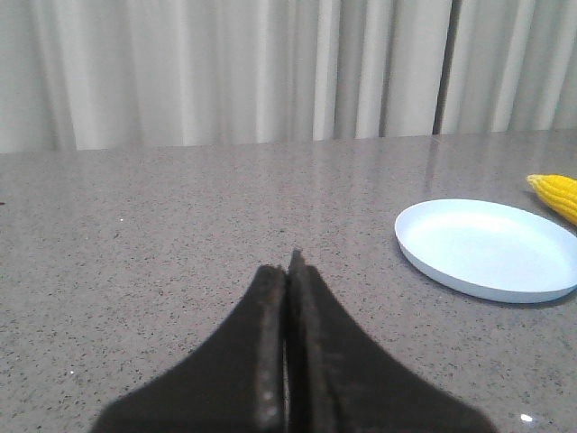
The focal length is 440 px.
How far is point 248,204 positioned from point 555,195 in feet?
1.24

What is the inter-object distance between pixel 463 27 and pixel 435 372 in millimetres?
685

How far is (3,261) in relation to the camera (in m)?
0.44

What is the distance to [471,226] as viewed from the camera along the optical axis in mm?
511

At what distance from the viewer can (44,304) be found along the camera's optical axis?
380 mm

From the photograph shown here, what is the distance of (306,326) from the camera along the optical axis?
0.09 m

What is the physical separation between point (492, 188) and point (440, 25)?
1.118ft

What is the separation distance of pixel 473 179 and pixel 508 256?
22.9 cm

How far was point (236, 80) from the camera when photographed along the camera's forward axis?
785mm

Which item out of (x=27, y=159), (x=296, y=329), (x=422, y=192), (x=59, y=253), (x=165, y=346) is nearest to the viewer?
(x=296, y=329)

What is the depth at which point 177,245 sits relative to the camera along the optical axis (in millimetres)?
470

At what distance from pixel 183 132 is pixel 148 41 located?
0.517ft

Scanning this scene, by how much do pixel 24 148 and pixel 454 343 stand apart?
72.9 cm

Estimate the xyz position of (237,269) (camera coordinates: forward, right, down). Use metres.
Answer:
(0.431, -0.050, 0.071)

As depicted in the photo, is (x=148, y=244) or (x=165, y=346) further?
(x=148, y=244)

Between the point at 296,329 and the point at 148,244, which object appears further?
the point at 148,244

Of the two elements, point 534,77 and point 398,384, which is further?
point 534,77

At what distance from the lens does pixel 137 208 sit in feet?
1.81

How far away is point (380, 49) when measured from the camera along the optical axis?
0.80 meters

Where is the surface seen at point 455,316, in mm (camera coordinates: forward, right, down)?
(373, 139, 100)

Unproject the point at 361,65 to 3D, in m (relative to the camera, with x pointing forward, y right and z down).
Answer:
(0.811, 0.133, -0.240)

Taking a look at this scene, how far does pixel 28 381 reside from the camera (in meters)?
0.30

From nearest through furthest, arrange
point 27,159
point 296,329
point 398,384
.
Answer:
1. point 398,384
2. point 296,329
3. point 27,159
